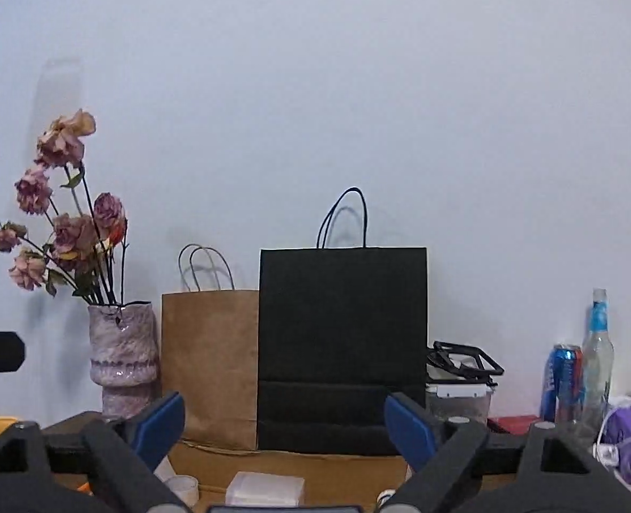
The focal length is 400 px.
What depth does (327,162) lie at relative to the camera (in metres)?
0.703

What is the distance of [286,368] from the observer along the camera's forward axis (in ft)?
1.902

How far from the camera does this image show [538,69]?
2.133ft

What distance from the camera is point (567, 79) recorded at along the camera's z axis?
2.094 ft

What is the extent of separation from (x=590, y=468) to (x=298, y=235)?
0.652 m

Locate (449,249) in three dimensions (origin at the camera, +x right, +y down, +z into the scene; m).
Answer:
(0.231, -0.017, 0.660)

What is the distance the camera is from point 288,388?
1.886 ft

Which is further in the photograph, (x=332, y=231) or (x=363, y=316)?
(x=332, y=231)

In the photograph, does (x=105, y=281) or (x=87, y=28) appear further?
(x=87, y=28)

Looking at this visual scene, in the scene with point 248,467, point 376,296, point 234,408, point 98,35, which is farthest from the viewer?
point 98,35

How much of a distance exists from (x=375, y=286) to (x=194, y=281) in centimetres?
35.1

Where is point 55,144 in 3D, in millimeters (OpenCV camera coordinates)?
(-350, -165, 445)

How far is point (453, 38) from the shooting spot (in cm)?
68.2

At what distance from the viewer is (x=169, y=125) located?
764mm

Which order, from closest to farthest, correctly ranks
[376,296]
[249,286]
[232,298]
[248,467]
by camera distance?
[248,467] → [376,296] → [232,298] → [249,286]

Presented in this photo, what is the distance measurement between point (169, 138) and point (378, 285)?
0.523 m

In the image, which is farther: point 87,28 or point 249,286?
point 87,28

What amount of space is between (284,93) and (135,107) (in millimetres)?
342

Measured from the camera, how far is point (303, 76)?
2.373 feet

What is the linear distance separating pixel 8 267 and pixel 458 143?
1.101 meters

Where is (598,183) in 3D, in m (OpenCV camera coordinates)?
(0.548, -0.158, 0.617)

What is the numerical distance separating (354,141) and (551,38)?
0.520 m

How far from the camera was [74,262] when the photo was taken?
1.854ft
